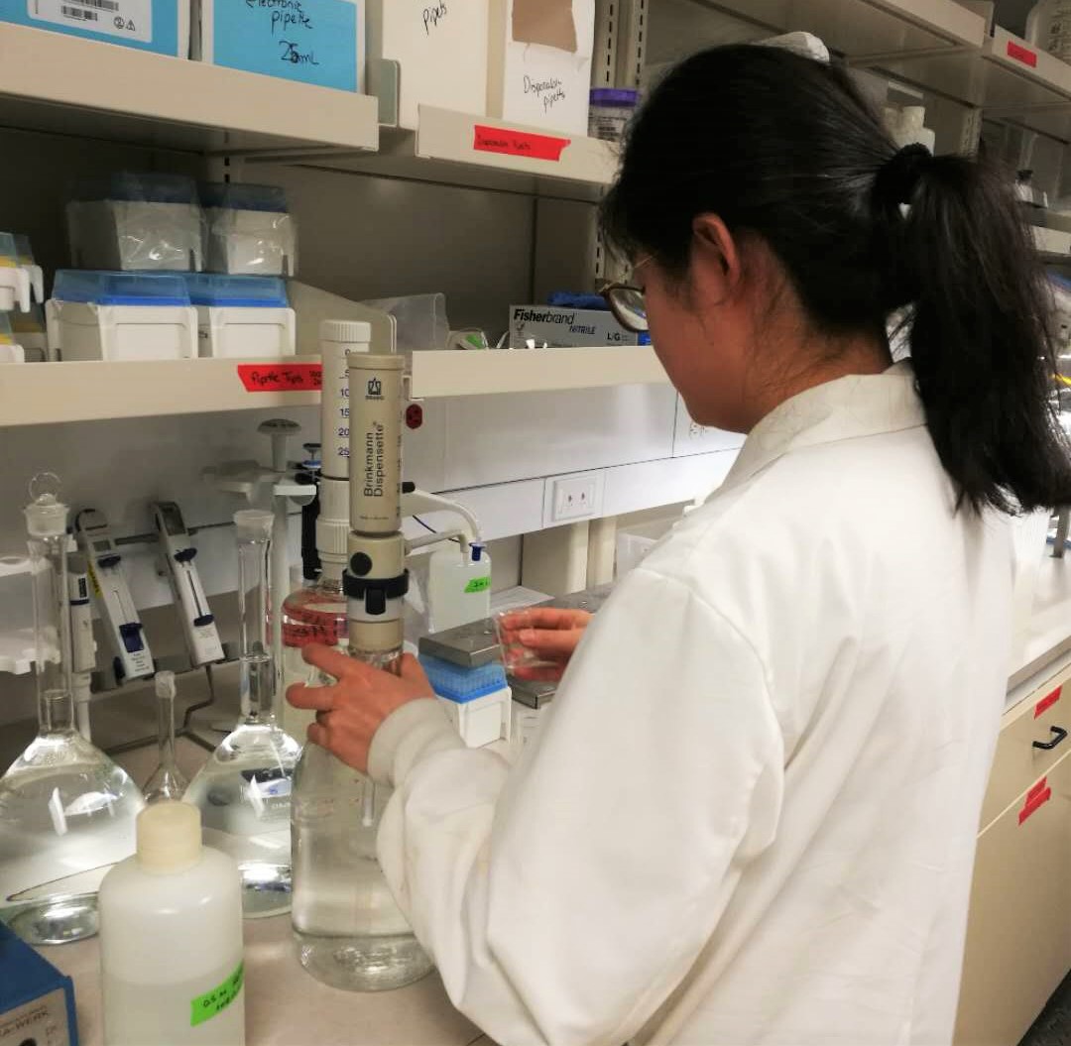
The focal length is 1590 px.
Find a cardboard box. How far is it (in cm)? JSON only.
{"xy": [566, 326], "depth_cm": 177.3}
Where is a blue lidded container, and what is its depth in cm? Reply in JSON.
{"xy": [120, 289], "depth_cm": 127.0}
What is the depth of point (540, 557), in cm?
221.9
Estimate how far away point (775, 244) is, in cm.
110.7
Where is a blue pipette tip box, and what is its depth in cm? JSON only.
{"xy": [463, 679], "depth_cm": 156.8}
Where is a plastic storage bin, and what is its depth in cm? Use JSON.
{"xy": [120, 317], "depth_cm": 126.3}
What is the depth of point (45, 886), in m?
1.302
